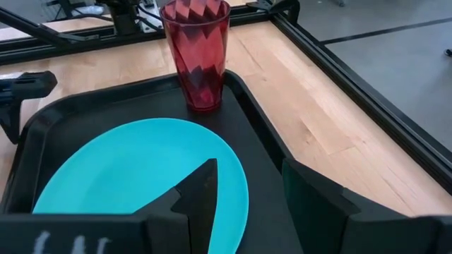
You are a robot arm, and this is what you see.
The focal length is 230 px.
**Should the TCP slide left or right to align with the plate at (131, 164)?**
That's left.

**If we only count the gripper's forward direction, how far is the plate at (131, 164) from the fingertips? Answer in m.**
0.181 m along the approach axis.

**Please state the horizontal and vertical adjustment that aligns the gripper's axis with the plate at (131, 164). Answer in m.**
Move 0.143 m to the left and 0.102 m down.

